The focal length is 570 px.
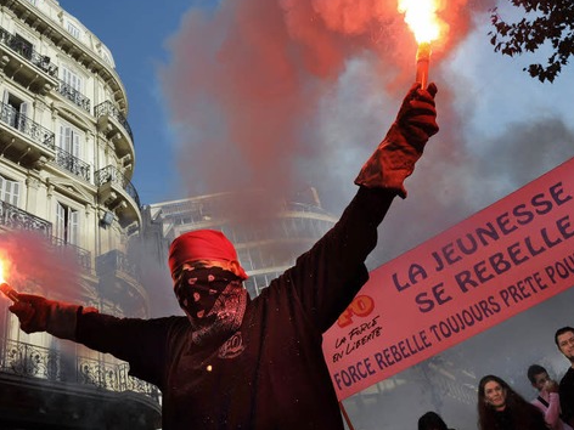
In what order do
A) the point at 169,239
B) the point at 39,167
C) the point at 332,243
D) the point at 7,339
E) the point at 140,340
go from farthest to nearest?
the point at 169,239 > the point at 39,167 > the point at 7,339 > the point at 140,340 > the point at 332,243

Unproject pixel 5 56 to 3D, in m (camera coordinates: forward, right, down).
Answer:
(18.00, -8.85, -4.99)

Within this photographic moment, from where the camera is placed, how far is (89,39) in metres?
23.8

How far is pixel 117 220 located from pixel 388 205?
18.8m

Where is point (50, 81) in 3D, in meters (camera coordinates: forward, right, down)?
(19.11, -7.90, -4.45)

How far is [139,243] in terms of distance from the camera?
2115cm

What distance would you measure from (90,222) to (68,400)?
614cm

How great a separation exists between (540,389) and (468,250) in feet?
6.12

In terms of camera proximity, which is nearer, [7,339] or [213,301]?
[213,301]

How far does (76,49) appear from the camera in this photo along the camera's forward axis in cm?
2169

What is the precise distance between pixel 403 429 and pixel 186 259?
45.4 m

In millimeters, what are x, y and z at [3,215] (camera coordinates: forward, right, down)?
(15271, -7522, 13)

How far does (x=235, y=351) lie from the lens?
242 cm

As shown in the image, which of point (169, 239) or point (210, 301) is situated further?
point (169, 239)

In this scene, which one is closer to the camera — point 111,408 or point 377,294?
point 377,294

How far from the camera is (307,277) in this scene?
7.75ft

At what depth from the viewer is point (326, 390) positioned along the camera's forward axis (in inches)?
88.1

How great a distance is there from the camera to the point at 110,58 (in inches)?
978

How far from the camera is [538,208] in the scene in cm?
544

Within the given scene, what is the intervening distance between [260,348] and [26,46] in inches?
805

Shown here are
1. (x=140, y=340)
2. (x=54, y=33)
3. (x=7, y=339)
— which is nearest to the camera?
(x=140, y=340)

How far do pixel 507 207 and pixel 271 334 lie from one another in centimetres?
396

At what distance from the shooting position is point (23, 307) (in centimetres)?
314
